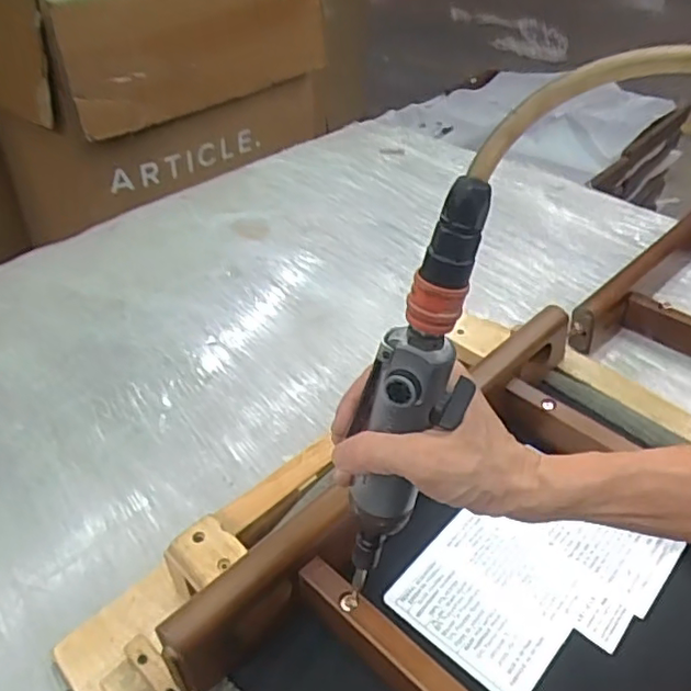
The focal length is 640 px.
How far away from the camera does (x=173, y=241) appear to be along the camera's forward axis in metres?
1.007

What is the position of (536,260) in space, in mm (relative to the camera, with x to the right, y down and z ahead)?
(289, -128, 970)

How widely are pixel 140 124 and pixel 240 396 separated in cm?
86.7

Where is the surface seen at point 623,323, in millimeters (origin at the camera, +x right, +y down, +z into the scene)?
(368, -30, 851)

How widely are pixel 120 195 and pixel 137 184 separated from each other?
0.166ft

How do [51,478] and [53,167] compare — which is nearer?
[51,478]

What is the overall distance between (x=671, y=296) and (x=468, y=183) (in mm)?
742

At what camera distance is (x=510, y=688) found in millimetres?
448

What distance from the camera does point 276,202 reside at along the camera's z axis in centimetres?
108.9

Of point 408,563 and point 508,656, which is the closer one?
point 508,656

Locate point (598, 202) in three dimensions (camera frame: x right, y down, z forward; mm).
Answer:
(453, -256, 1150)

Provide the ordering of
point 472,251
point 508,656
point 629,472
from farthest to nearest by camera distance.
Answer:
point 508,656
point 629,472
point 472,251

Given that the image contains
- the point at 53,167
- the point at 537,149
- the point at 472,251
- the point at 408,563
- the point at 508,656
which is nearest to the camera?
the point at 472,251

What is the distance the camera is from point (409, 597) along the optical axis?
0.499m

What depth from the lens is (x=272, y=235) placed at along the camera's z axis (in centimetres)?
101.9

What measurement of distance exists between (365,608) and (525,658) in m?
0.124

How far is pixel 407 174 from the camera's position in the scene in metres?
1.205

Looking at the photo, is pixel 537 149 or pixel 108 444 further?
pixel 537 149

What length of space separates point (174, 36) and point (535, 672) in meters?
1.413

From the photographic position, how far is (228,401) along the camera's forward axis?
0.745 meters

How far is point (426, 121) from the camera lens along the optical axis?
1811 mm

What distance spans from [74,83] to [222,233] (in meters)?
0.482

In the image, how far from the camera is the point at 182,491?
25.75 inches
